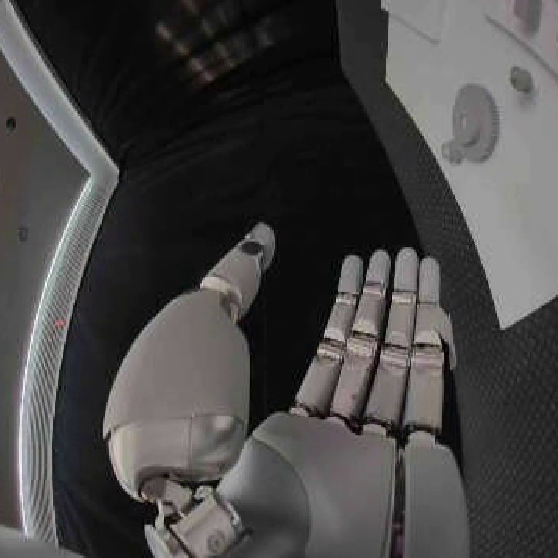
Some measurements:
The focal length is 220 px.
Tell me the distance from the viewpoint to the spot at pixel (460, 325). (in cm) That's 20.6 cm.
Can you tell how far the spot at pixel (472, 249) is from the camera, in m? 0.174 m from the camera.
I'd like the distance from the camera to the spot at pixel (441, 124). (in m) Estimated at 0.181 m.
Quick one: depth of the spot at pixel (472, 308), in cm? 18.1 cm, roughly.
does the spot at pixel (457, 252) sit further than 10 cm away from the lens Yes.
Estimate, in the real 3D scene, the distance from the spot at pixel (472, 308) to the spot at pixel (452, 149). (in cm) Best guess: 14.2 cm.
